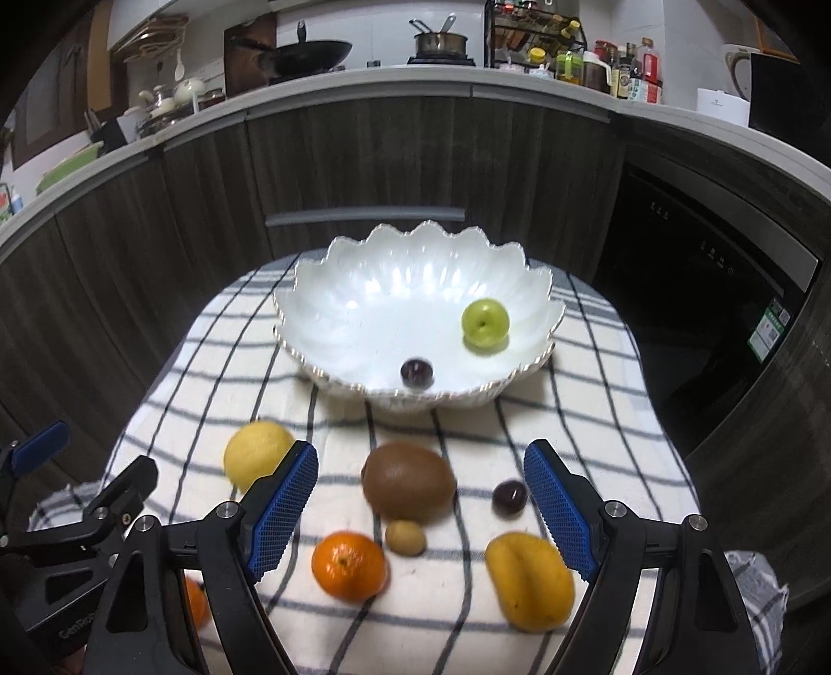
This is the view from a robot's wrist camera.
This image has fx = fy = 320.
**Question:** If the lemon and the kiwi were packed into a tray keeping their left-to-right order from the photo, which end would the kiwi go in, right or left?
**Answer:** right

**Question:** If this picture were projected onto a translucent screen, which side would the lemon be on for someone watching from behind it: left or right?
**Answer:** right

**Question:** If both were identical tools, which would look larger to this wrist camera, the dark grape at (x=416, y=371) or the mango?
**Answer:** the mango

